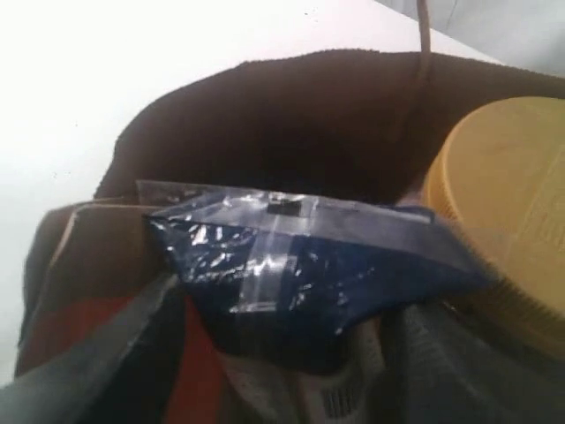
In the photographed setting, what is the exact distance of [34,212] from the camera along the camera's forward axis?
0.46 meters

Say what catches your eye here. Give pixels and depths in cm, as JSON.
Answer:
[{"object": "long white-blue packet", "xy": [291, 256], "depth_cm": 10.4}]

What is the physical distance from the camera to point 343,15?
591 mm

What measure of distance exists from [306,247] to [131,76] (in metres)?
0.51

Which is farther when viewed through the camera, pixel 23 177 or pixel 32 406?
pixel 23 177

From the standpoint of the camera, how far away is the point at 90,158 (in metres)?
0.49

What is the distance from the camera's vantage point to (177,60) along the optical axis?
0.56 m

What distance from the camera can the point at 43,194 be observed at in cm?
47.4

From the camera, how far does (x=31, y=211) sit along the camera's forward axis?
46.5cm

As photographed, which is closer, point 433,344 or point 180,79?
point 433,344

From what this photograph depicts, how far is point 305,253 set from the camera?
0.341 feet

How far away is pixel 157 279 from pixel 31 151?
47.3 cm

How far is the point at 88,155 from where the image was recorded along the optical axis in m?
0.50

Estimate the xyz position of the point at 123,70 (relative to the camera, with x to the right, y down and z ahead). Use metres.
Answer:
(-0.202, -0.157, 0.558)

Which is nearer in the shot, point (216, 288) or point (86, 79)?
point (216, 288)

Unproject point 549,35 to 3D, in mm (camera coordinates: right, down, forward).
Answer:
(336, -197, 550)

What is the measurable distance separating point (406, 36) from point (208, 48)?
25.6 centimetres

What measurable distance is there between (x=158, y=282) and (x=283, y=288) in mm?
33
